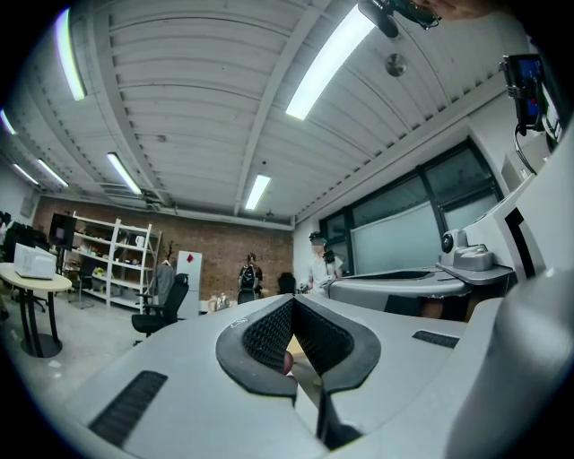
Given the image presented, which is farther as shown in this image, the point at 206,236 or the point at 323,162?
the point at 206,236

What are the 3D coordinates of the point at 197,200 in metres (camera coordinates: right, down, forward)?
(-2.468, -0.704, 3.101)

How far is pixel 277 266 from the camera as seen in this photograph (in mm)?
4000

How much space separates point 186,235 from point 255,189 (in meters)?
2.493

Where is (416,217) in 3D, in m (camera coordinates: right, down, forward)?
(1.930, -0.153, 1.669)

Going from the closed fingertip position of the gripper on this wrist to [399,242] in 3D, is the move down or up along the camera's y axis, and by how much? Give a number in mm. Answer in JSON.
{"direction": "down", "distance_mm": 200}

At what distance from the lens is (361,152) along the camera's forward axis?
1.832 m

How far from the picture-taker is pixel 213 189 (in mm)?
2720

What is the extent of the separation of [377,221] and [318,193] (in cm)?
139.3

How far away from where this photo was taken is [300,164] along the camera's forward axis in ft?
7.038

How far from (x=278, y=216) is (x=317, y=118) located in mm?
3212

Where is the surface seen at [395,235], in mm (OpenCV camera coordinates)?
(1745, 137, 1960)

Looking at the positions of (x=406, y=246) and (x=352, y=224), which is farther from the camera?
(x=352, y=224)

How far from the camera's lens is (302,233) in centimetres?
394.6

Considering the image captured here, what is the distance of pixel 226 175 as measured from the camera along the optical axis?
231.1cm

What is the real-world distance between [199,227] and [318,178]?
128.74 inches

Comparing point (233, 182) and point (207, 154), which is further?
point (233, 182)

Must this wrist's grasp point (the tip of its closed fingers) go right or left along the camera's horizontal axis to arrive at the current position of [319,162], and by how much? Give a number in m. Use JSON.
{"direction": "right", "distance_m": 0.449}

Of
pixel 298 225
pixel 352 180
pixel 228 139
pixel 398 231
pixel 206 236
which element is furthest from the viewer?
pixel 298 225

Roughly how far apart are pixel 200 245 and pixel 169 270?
3.519 ft

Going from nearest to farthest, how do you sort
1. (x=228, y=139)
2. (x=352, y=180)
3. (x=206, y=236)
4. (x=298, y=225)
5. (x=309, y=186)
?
(x=228, y=139) → (x=352, y=180) → (x=309, y=186) → (x=206, y=236) → (x=298, y=225)

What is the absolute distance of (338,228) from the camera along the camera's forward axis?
10.663 feet

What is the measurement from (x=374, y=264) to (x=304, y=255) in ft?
6.208

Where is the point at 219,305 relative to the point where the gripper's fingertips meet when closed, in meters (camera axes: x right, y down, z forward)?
(-0.665, 0.653, 0.930)

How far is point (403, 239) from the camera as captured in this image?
1.844m

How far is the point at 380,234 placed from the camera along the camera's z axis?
7.281 feet

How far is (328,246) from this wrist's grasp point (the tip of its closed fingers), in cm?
346.3
